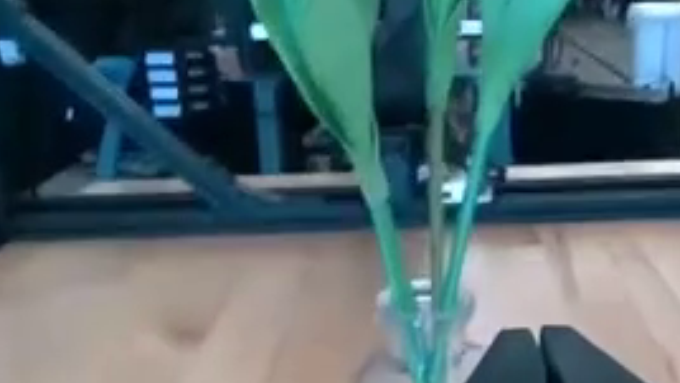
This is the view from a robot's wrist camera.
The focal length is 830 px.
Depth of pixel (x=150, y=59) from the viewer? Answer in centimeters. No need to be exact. Approximately 216 centimeters
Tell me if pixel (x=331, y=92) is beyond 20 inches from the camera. No
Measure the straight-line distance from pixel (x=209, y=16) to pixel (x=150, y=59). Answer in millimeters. Approximately 231 millimeters
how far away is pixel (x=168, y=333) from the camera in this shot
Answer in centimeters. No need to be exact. Approximately 56 centimeters
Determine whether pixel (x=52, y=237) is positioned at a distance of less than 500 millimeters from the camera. No
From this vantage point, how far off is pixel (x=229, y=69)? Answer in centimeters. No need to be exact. Approximately 217 centimeters
